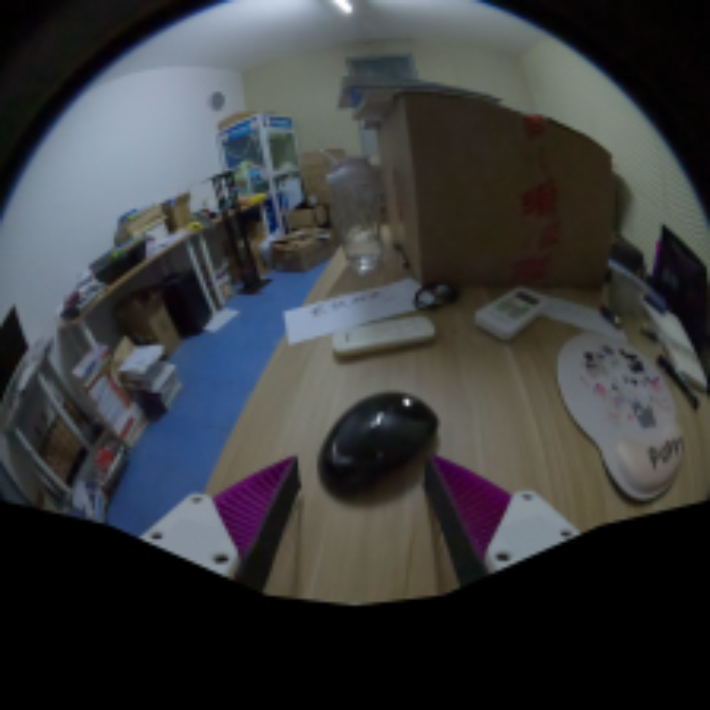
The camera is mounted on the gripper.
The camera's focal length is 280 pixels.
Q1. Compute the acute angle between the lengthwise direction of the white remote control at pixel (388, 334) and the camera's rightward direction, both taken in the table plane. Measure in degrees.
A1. Approximately 7°

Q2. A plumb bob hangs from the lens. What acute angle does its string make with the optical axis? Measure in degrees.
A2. Approximately 51°

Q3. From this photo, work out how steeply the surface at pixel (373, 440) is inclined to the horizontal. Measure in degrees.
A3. Approximately 19°

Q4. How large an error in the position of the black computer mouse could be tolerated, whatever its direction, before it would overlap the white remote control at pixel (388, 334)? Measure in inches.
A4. Approximately 3.7 inches

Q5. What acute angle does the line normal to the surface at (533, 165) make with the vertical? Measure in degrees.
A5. Approximately 90°

